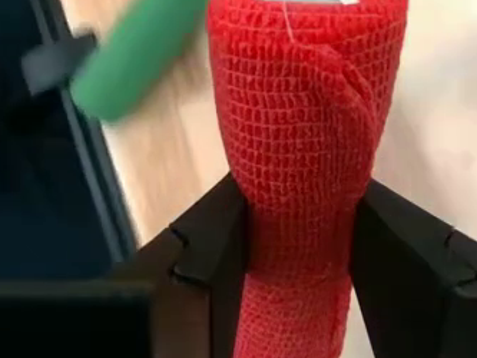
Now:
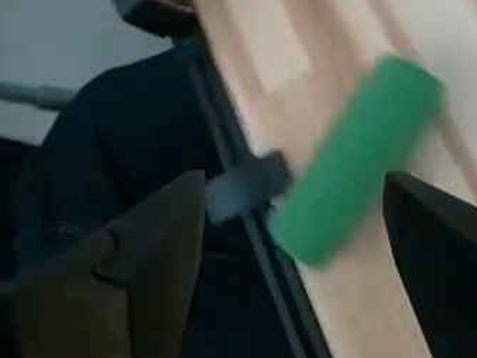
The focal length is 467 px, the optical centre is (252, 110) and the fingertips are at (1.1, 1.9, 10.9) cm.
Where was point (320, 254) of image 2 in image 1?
[119, 115]
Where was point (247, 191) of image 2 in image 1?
[62, 63]
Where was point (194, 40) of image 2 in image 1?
out of view
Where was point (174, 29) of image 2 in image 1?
out of view
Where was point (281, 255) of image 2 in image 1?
[91, 124]
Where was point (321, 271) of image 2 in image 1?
[120, 131]
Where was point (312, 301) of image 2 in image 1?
[112, 157]
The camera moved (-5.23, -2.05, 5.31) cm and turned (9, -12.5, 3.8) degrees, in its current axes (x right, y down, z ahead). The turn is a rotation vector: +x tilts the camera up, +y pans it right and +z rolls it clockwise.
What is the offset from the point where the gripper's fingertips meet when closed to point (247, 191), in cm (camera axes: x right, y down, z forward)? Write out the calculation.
In image 1: (62, 63)
Lens distortion: small
With the camera's turn undone = (62, 63) rotated by (-9, 12.5, -3.8) degrees = (173, 146)
Parallax in x = 173 - 247 = -74 px
Pixels from centre = 173 - 252 = -79 px
Depth = (focal length * move right - pixels from centre * move ahead) / parallax = (467 * (-5.23) - (-79) * 5.31) / (-74) = (-2442.41 - (-419.49)) / (-74) = -2022.92 / (-74) = 27.3 cm
Right of the camera = (x - centre x) * depth / focal length = (247 - 252) * 27.3 / 467 = -0.3 cm
Down from the camera = (y - centre y) * depth / focal length = (191 - 110) * 27.3 / 467 = 4.7 cm
From the fingertips = (right, down, depth) - fingertips = (-0.3, 4.7, 27.3) - (1.1, 1.9, 10.9) = (-1.4, 2.8, 16.4) cm
Between the fingers? no
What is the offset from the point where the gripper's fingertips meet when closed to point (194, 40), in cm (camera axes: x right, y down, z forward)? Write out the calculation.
In image 1: out of view, so can't triangulate
Depth by eye: about 31.0 cm
Right of the camera = (x - centre x) * depth / focal length = (194 - 252) * 31.0 / 467 = -3.9 cm
Down from the camera = (y - centre y) * depth / focal length = (40 - 110) * 31.0 / 467 = -4.6 cm
From the fingertips = (right, down, depth) - fingertips = (-3.9, -4.6, 31.0) - (1.1, 1.9, 10.9) = (-5.0, -6.5, 20.1) cm
Between the fingers? no
